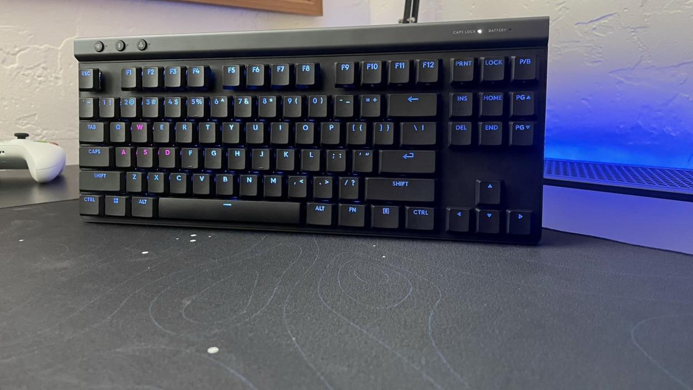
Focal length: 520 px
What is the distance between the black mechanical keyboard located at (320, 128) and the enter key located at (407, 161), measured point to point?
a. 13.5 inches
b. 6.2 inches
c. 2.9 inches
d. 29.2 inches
c
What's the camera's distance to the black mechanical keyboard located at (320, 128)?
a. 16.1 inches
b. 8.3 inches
a
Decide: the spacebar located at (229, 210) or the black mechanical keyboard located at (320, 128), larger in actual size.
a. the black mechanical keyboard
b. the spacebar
a
